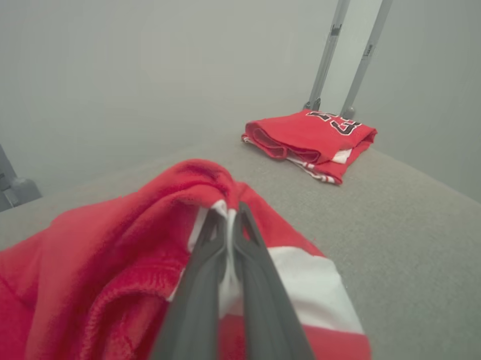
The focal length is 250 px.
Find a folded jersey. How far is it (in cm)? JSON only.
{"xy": [309, 137], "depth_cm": 38.1}
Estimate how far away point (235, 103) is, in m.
0.736
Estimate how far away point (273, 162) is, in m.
0.361
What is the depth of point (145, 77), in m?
0.524
